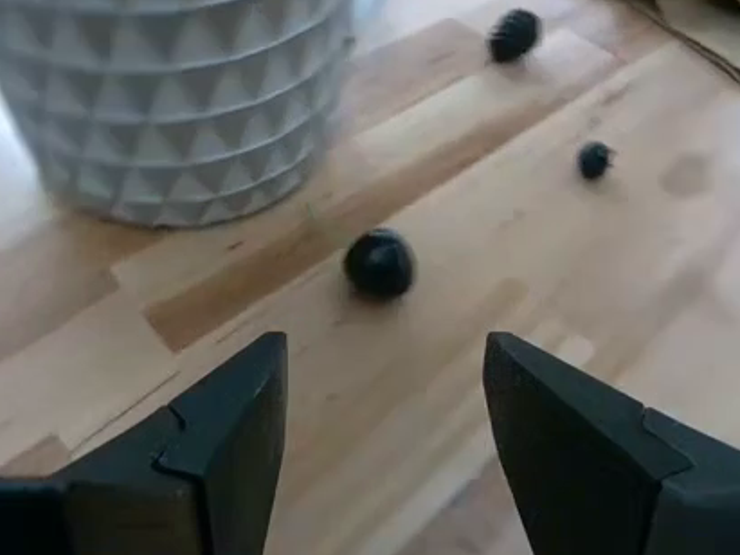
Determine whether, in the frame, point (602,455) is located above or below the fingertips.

below

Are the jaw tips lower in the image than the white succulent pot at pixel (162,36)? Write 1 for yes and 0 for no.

1

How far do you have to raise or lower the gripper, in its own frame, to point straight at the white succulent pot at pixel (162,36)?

2.3 inches up

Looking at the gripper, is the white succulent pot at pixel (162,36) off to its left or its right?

left

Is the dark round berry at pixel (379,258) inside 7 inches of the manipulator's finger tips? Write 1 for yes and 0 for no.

1

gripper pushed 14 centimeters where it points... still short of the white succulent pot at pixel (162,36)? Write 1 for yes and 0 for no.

0

